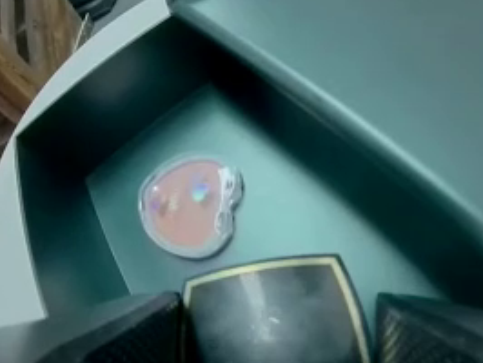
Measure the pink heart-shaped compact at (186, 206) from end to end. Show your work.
Actual size ≈ 5.1 cm
Edge pixels: (174, 255), (200, 157)
Size in the image = sqrt((200 - 174)^2 + (255 - 157)^2) = 101 px
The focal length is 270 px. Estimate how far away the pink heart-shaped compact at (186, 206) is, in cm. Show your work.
Depth = focal length * actual size / size in the image = 270 * 5.1 / 101 = 13.6 cm
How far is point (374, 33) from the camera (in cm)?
9.1
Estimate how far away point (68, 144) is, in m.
0.135
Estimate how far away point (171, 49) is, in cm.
14.0
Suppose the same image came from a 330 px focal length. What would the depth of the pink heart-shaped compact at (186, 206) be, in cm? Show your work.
Depth = focal length * actual size / size in the image = 330 * 5.1 / 101 = 16.7 cm
